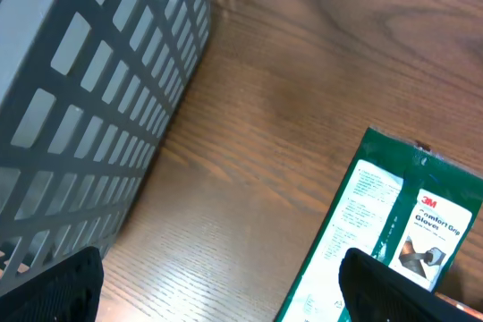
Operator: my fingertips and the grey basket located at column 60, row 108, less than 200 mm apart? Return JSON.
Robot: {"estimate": true}
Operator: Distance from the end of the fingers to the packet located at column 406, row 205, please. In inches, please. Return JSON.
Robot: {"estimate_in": 11.6}
